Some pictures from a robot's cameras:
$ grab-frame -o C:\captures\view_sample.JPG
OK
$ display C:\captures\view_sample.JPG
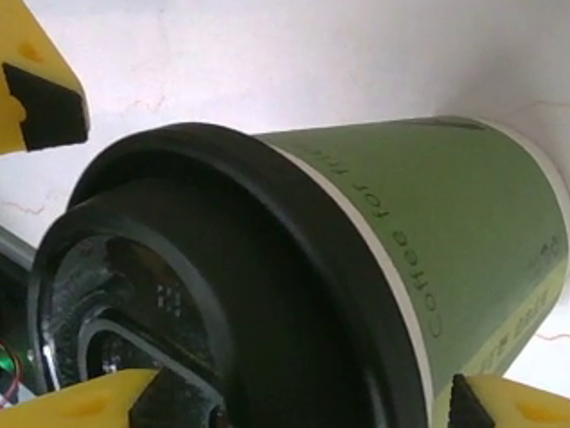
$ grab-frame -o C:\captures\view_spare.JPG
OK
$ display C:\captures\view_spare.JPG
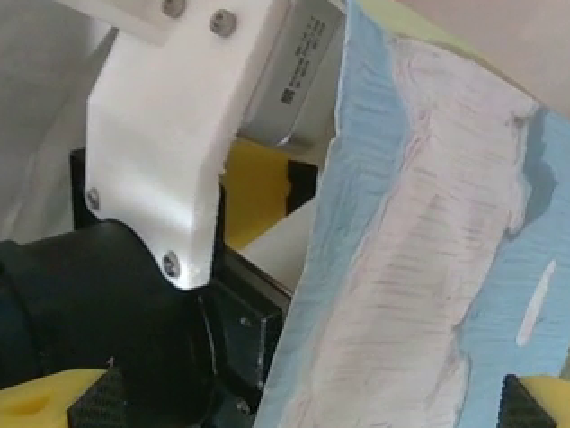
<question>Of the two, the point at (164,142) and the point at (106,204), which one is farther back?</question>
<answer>the point at (106,204)</answer>
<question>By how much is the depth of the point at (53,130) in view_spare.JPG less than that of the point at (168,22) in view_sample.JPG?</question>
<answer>9.0 cm</answer>
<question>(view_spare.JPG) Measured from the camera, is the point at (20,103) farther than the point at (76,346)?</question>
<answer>yes</answer>
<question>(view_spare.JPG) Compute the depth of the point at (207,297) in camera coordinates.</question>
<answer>16.5 cm</answer>
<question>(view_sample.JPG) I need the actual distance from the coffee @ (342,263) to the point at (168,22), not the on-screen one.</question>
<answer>20.2 cm</answer>
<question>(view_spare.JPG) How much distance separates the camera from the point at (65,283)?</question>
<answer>15.3 cm</answer>
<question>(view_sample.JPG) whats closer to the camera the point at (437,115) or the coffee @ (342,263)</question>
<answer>the coffee @ (342,263)</answer>
